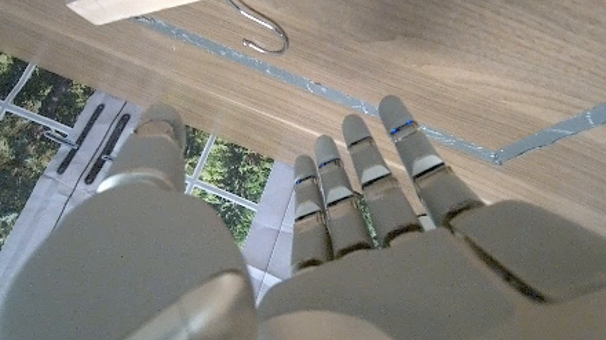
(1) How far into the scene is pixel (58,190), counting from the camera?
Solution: 484 millimeters.
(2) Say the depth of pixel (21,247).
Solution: 459 millimeters.
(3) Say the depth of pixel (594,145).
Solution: 230 millimeters.
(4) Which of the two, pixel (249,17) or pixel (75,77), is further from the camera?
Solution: Pixel (75,77).
